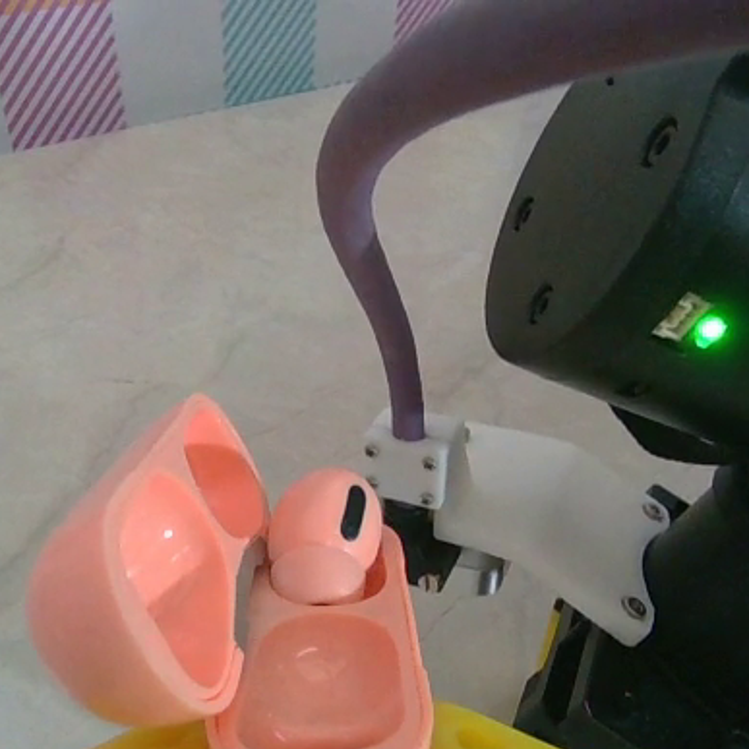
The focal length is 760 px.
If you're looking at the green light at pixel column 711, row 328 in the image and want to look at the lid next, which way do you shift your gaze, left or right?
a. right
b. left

b

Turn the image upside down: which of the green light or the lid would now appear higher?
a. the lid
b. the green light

a

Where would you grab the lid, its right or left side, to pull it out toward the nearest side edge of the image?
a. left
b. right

a

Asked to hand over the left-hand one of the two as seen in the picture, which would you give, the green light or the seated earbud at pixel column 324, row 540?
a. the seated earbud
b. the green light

a

